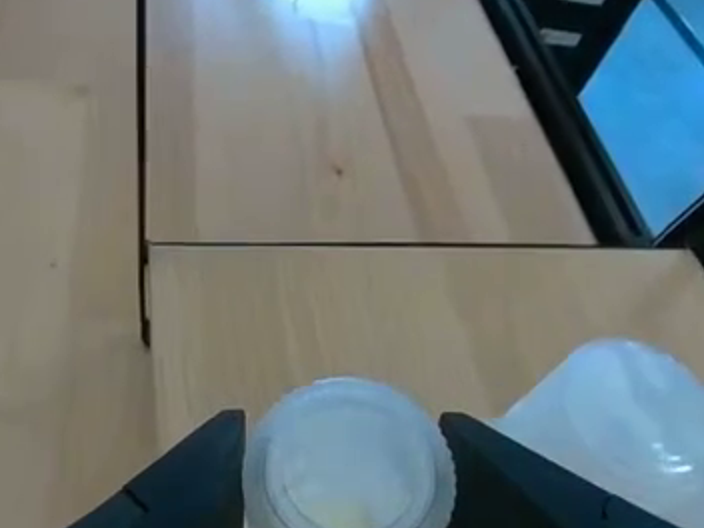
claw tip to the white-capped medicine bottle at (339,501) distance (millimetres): 15
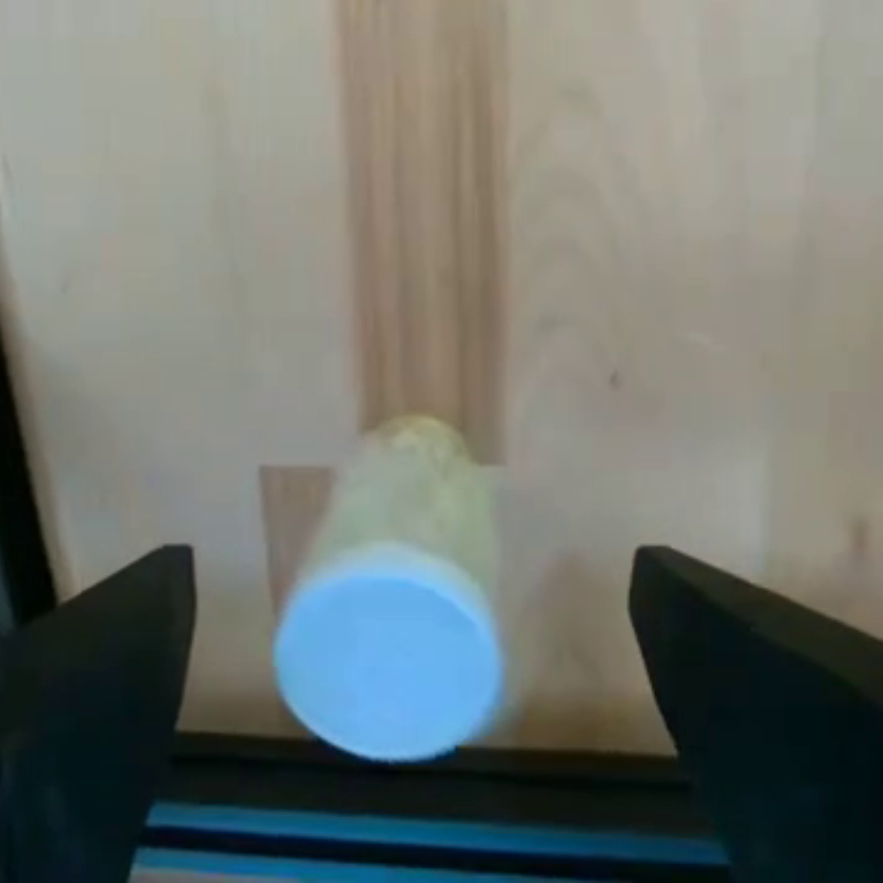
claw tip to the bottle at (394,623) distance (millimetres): 23
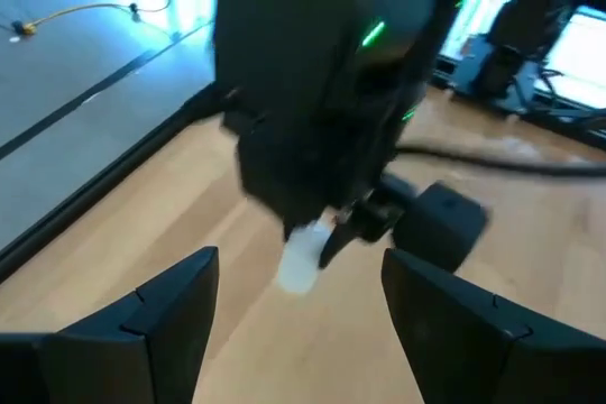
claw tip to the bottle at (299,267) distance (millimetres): 193
